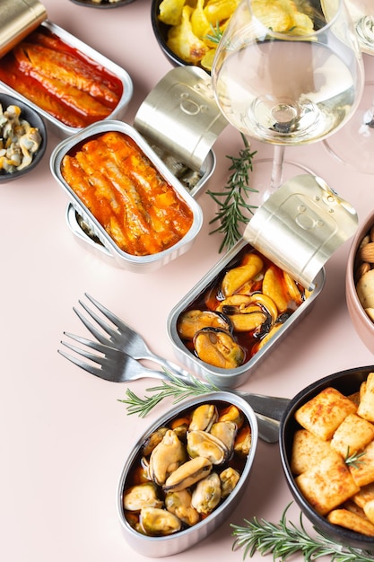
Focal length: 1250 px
The metal fork at 135,370 has a depth from the camera of 79.9 centimeters.
Along the camera's viewing axis, the rosemary sprig at 234,197 is 84.7 centimeters out.
The estimated distance from the metal fork at 135,370 to the open sardine tin at 289,248 is 12.5 centimeters.
